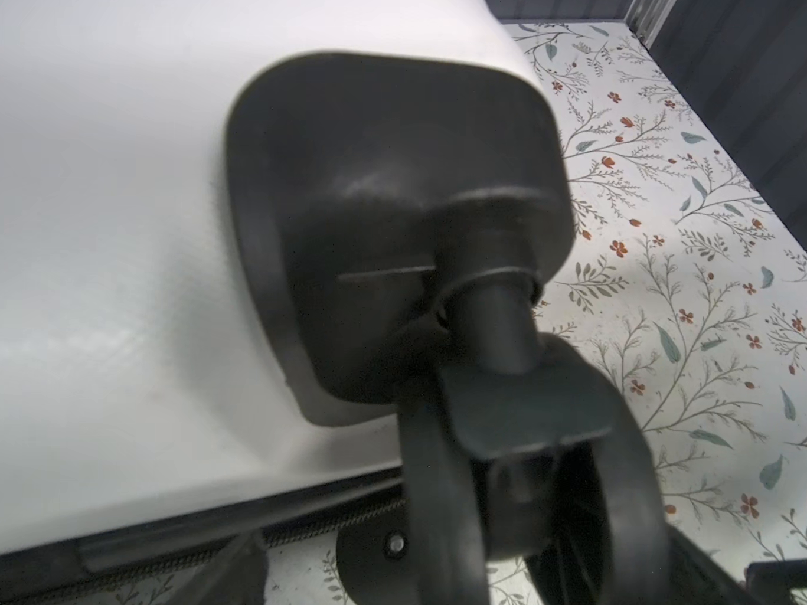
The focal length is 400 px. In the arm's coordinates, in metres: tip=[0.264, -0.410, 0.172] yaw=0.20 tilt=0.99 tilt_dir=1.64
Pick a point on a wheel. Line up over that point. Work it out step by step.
Wheel: pixel (443, 511)
Spot straight below the gripper: (454, 553)
Gap right in the picture ≈ -0.009 m
Gap up in the picture ≈ 0.005 m
Picture right, in the arm's axes = (cos(yaw), sin(yaw)) = (cos(0.20), sin(0.20)) = (0.980, 0.199)
Picture up, in the arm's axes = (-sin(yaw), cos(yaw)) = (-0.199, 0.980)
Move = gap right × picture right + gap up × picture up = -0.009 × (0.980, 0.199) + 0.005 × (-0.199, 0.980) = (-0.010, 0.003) m
Goal = tip + move = (0.264, -0.410) + (-0.010, 0.003) = (0.254, -0.407) m
Distance to move = √((-0.010)² + 0.003²) = 0.010 m
Lined up before the move (within 0.02 m)? 0.010 < 0.02, so yes
